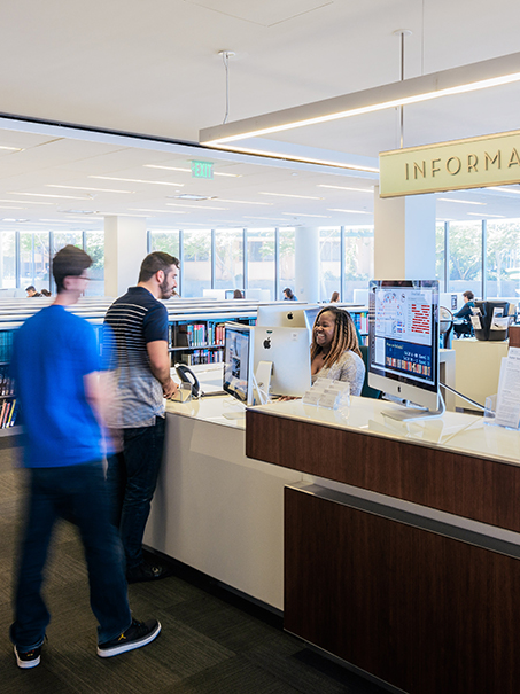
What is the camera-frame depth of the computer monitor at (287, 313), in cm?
430.5
